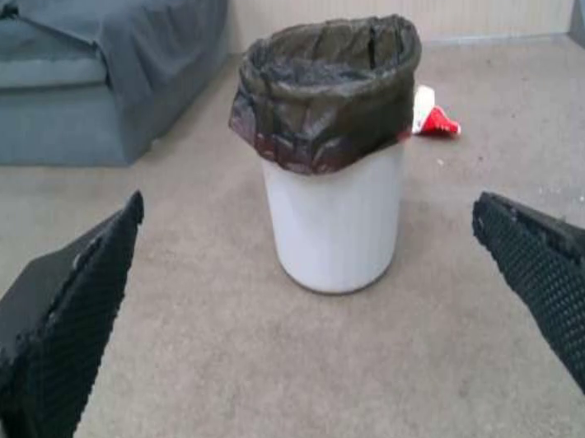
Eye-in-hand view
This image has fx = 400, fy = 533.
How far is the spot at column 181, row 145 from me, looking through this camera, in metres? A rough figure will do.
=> Close to 1.05 m.
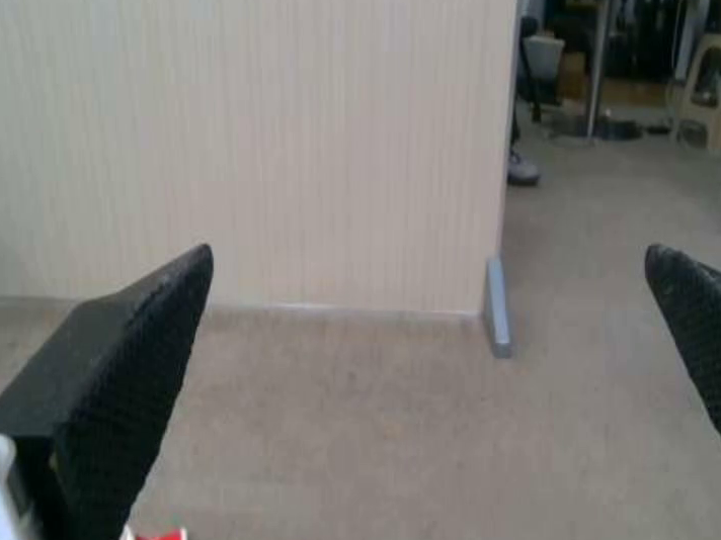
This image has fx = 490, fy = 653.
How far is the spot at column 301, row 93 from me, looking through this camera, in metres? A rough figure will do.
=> Close to 0.94 m.
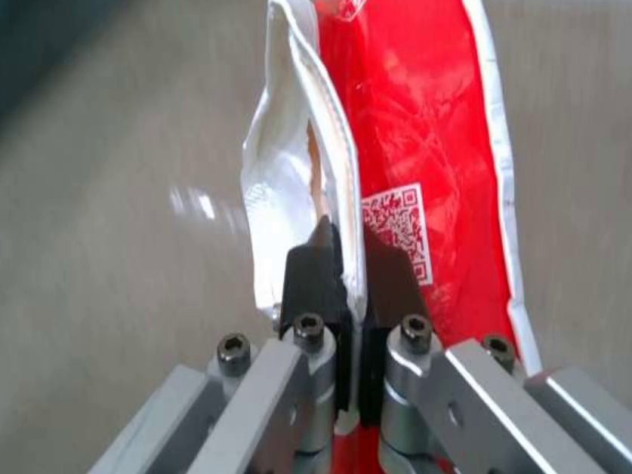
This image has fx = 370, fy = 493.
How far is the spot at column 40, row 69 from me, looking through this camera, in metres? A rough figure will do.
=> Close to 0.61 m.
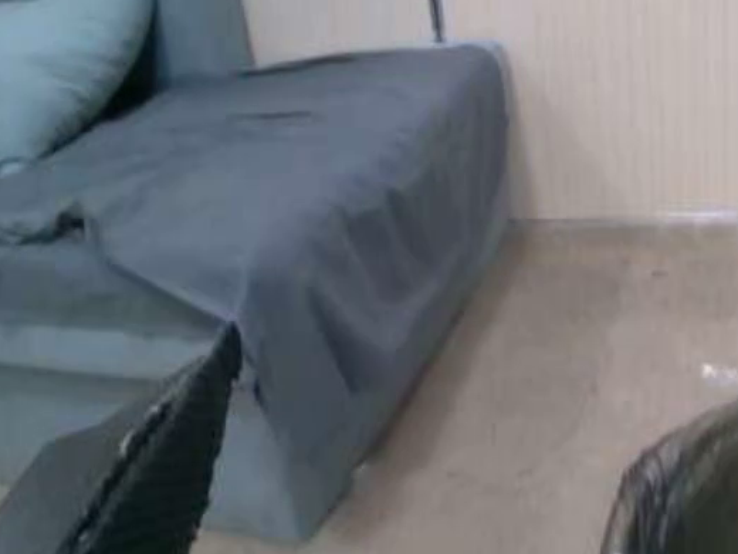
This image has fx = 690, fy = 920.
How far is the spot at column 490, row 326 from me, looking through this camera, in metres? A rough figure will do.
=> Close to 1.12 m.
